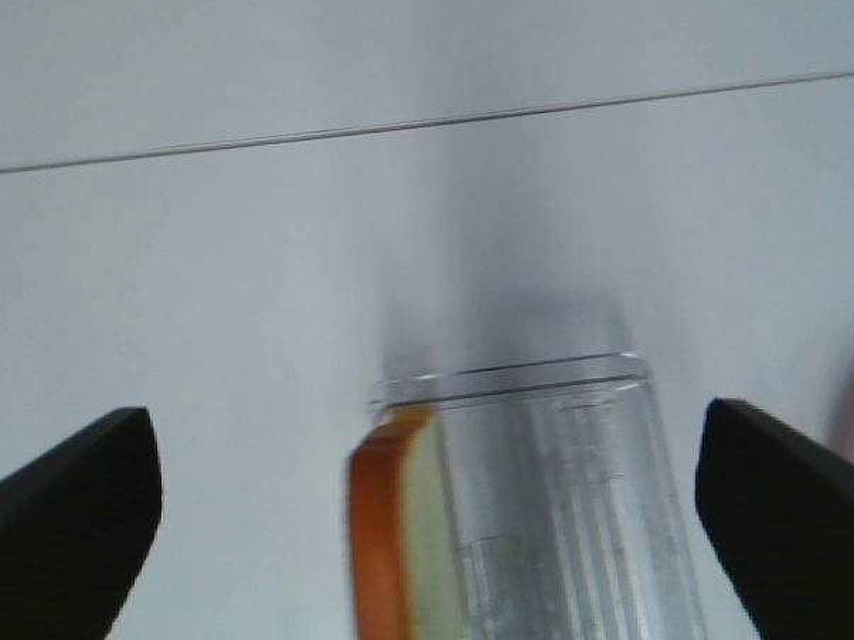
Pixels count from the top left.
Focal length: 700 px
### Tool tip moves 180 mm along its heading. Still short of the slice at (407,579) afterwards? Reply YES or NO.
NO.

